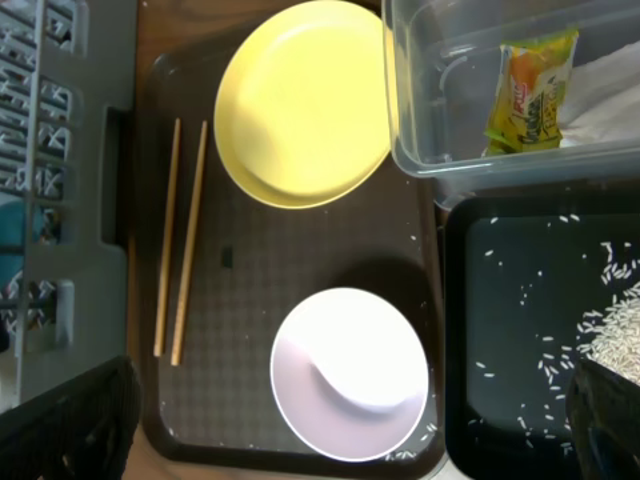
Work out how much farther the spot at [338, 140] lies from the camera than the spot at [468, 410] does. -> Around 0.063 m
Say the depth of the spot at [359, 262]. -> Around 0.358 m
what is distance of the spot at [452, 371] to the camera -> Around 0.313 m
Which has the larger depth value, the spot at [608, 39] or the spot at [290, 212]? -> The spot at [290, 212]
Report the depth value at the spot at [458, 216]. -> Around 0.318 m
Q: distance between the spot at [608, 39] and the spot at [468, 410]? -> Around 0.279 m
